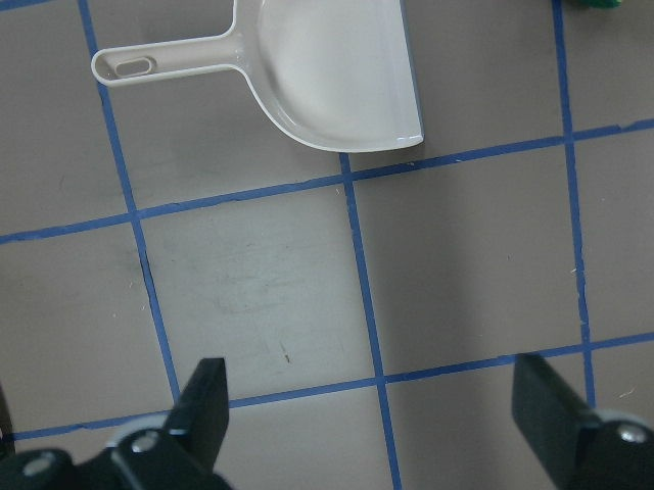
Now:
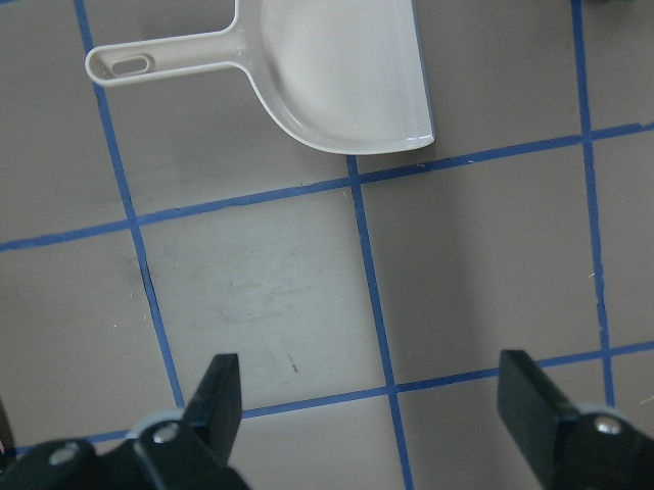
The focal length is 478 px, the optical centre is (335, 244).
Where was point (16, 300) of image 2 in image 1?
[20, 290]
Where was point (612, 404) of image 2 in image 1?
[594, 397]
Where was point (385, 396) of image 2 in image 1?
[374, 387]
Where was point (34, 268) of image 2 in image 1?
[38, 260]
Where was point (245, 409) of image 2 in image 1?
[238, 399]
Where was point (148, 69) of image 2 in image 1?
[151, 71]
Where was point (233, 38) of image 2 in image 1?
[231, 42]
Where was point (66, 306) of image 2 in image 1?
[68, 297]
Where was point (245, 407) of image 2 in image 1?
[238, 398]
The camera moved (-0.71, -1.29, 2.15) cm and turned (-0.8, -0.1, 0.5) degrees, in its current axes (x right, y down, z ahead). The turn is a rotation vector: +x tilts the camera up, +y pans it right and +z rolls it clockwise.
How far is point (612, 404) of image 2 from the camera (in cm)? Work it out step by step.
In image 1: (594, 397)
Lens distortion: small
Corrected for the turn = (594, 397) rotated by (0.8, 0.1, -0.5) degrees = (595, 388)
Parallax in x = 595 - 612 = -17 px
Pixels from centre = 595 - 335 = 260 px
Depth = (focal length * move right - pixels from centre * move ahead) / parallax = (478 * (-0.71) - 260 * 2.15) / (-17) = (-339.38 - 559) / (-17) = -898.38 / (-17) = 52.8 cm
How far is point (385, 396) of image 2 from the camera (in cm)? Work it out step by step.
In image 1: (374, 387)
Lens distortion: small
Corrected for the turn = (374, 387) rotated by (0.8, 0.1, -0.5) degrees = (376, 379)
Parallax in y = 379 - 396 = -17 px
Pixels from centre = 379 - 244 = 135 px
Depth = (focal length * move down - pixels from centre * move ahead) / parallax = (478 * (-1.29) - 135 * 2.15) / (-17) = (-616.62 - 290.25) / (-17) = -906.87 / (-17) = 53.3 cm
